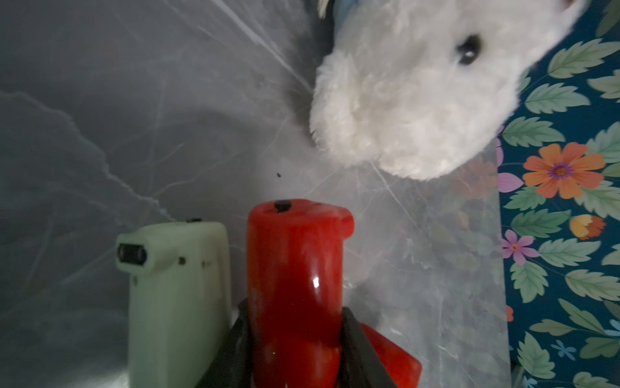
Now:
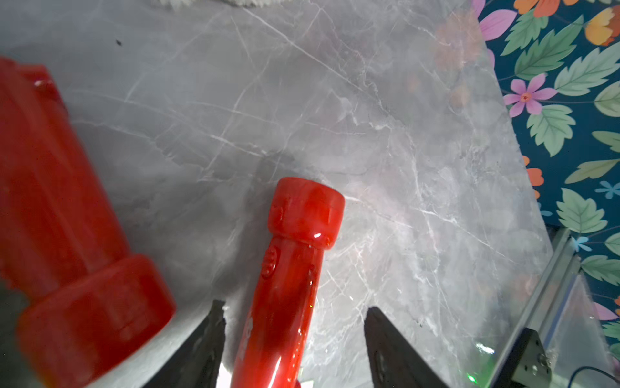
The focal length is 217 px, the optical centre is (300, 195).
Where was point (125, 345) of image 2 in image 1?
moved
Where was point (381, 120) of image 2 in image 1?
[428, 261]
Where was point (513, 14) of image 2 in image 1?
[521, 182]
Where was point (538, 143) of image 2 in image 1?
[515, 287]
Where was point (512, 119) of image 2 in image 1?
[501, 261]
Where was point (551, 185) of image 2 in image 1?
[518, 326]
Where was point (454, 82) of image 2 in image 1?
[476, 229]
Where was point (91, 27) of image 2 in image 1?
[264, 159]
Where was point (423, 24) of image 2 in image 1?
[466, 178]
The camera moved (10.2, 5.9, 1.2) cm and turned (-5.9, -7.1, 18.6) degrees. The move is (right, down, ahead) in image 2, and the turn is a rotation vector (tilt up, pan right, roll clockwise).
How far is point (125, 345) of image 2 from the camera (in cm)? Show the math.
Same point in image 1: it moved, so can't triangulate
Depth by eye ≈ 8.0 cm
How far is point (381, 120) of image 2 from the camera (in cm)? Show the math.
Same point in image 1: (428, 261)
Lens distortion: small
Corrected for the turn = (428, 261) rotated by (5.9, 7.1, -18.6) degrees = (477, 191)
Parallax in x = 477 − 381 = 96 px
Pixels from centre = 477 − 300 = 177 px
Depth = (focal length × move right − pixels from centre × move ahead) ÷ parallax = (217 × 10.2 − 177 × 1.2) ÷ 96 = (2213.4 − 212.4) ÷ 96 = 2001 ÷ 96 = 20.8 cm
